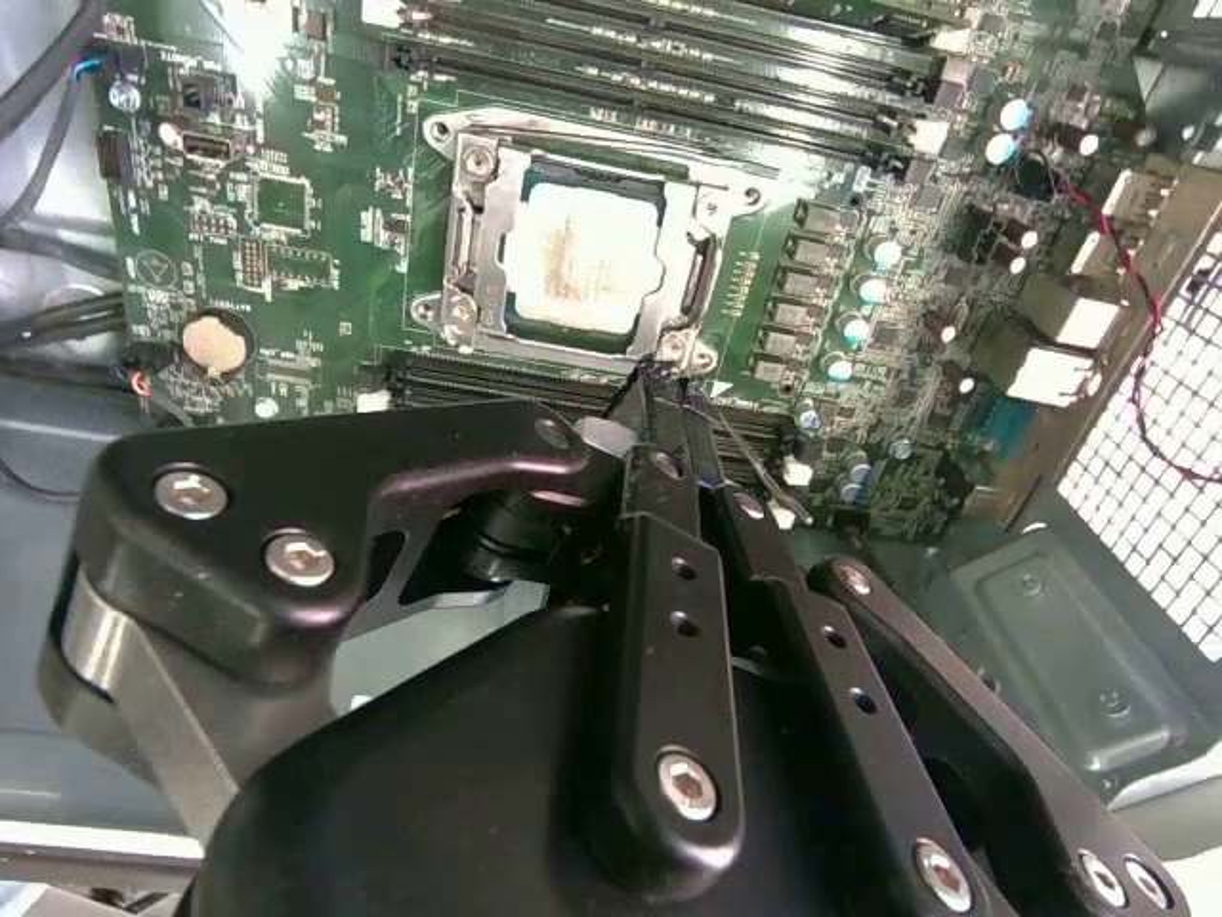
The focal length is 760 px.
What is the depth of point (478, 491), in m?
0.098
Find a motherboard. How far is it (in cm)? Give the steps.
Position in the image: (388, 205)
Edges: (125, 269), (1182, 269)
Size in pixels = 1182 − 125 = 1057 px
Actual size ≈ 31.4 cm
Depth = focal length × actual size ÷ size in pixels = 760 × 31.4 ÷ 1057 = 22.6 cm
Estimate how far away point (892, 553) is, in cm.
29.3
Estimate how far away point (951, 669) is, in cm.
10.4
